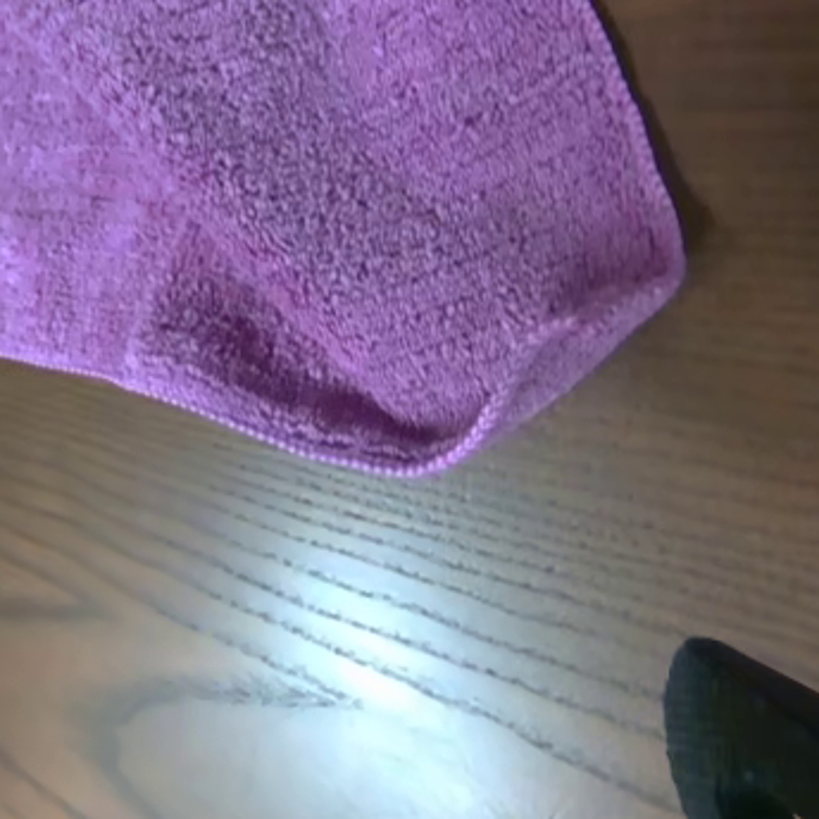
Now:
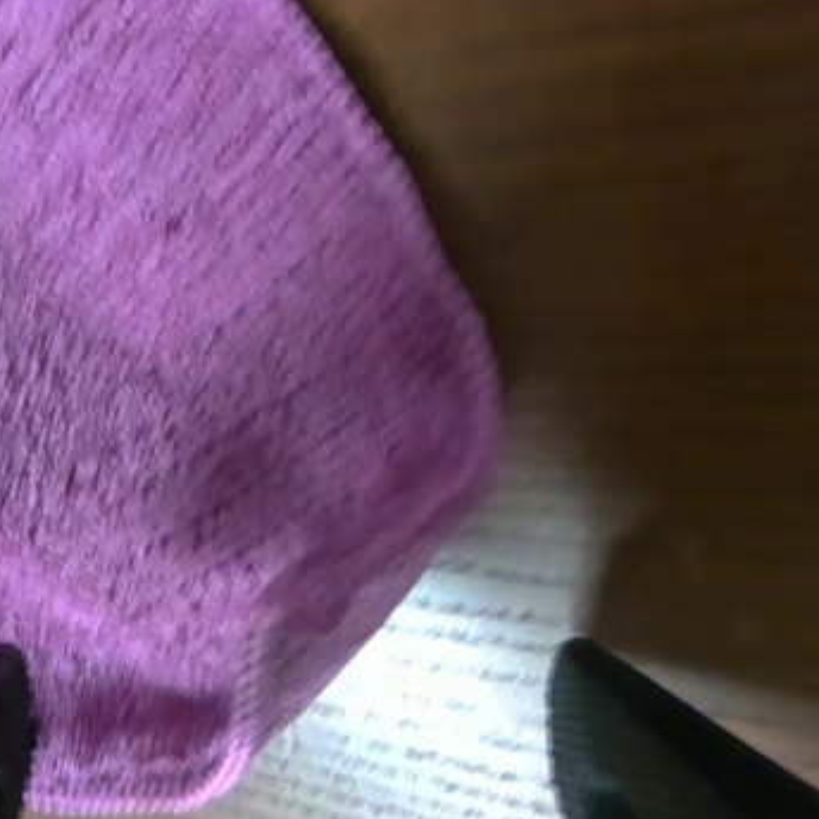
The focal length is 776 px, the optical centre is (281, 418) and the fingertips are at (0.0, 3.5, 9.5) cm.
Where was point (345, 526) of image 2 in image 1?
[545, 328]
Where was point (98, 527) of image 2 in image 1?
[374, 301]
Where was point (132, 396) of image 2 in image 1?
[413, 223]
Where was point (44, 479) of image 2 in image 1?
[342, 266]
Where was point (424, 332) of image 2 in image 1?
[632, 210]
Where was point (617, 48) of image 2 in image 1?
[789, 57]
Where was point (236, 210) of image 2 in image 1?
[518, 119]
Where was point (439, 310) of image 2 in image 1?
[645, 198]
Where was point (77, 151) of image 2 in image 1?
[407, 69]
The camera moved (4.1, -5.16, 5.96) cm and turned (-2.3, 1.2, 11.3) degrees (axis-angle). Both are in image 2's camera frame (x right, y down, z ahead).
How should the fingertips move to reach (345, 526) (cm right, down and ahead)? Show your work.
Match in image 1: (545, 328)
Lens distortion: small
Without the rotation = (545, 328) rotated by (2.3, -1.2, -11.3) degrees = (503, 249)
Shift in y = 249 − 526 = -277 px
Pixels from centre = 249 − 418 = -169 px
Depth = (focal length × move down − pixels from centre × move ahead) / shift = (776 × (-5.16) − (-169) × 5.96) / (-277) = (-4004.16 − (-1007.24)) / (-277) = -2996.92 / (-277) = 10.8 cm
Right of the camera = (x − centre x) × depth / focal length = (345 − 281) × 10.8 / 776 = 0.9 cm
Down from the camera = (y − centre y) × depth / focal length = (526 − 418) × 10.8 / 776 = 1.5 cm
From the fingertips = (right, down, depth) − fingertips = (0.9, 1.5, 10.8) − (0.0, 3.5, 9.5) = (0.9, -2.0, 1.3) cm
Between the fingers? no
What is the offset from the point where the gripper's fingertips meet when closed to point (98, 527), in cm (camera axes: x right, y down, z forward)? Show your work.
Match in image 1: (374, 301)
Lens distortion: small
Without the rotation = (374, 301) rotated by (2.3, -1.2, -11.3) degrees = (330, 255)
Shift in y = 255 − 527 = -272 px
Pixels from centre = 255 − 418 = -163 px
Depth = (focal length × move down − pixels from centre × move ahead) / shift = (776 × (-5.16) − (-163) × 5.96) / (-272) = (-4004.16 − (-971.48)) / (-272) = -3032.68 / (-272) = 11.1 cm
Right of the camera = (x − centre x) × depth / focal length = (98 − 281) × 11.1 / 776 = -2.6 cm
Down from the camera = (y − centre y) × depth / focal length = (527 − 418) × 11.1 / 776 = 1.6 cm
From the fingertips = (right, down, depth) − fingertips = (-2.6, 1.6, 11.1) − (0.0, 3.5, 9.5) = (-2.6, -1.9, 1.6) cm
Between the fingers? no
